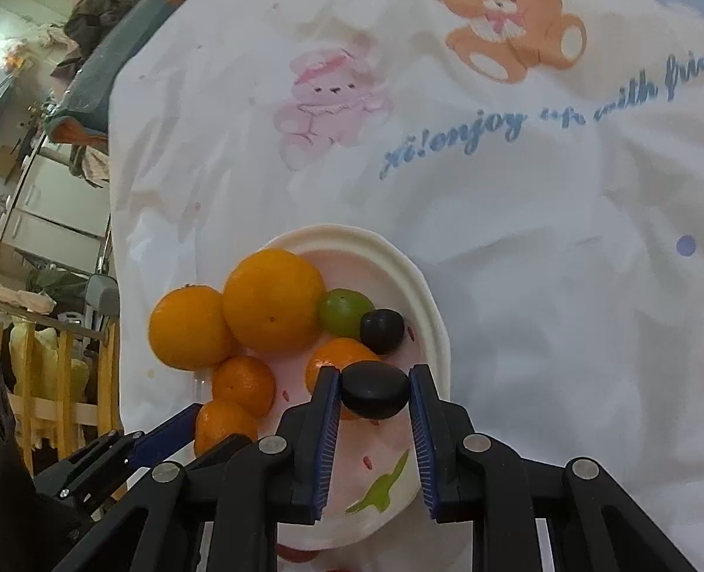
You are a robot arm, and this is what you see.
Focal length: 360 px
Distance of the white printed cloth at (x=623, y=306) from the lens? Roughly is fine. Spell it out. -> One hundred twenty-five millimetres.
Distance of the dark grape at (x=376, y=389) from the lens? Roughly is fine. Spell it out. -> One hundred fourteen millimetres.
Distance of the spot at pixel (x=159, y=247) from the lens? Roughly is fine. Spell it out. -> Three hundred fifty-two millimetres.
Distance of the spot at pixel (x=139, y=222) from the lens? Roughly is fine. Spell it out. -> Three hundred eighty-three millimetres.
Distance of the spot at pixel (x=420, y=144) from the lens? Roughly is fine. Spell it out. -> Two hundred three millimetres.
